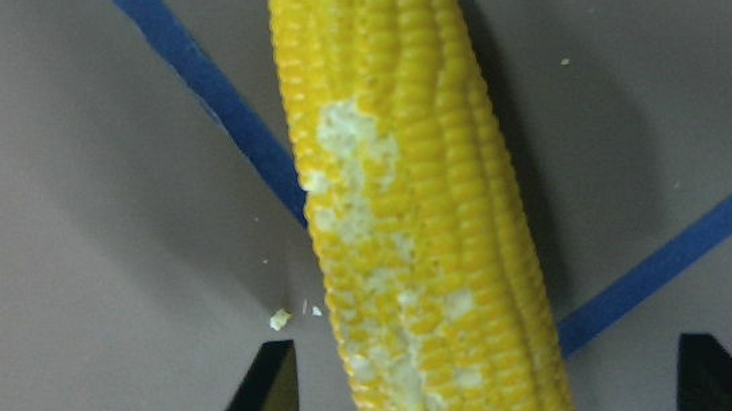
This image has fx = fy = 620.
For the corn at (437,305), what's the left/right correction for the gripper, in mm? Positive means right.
-11
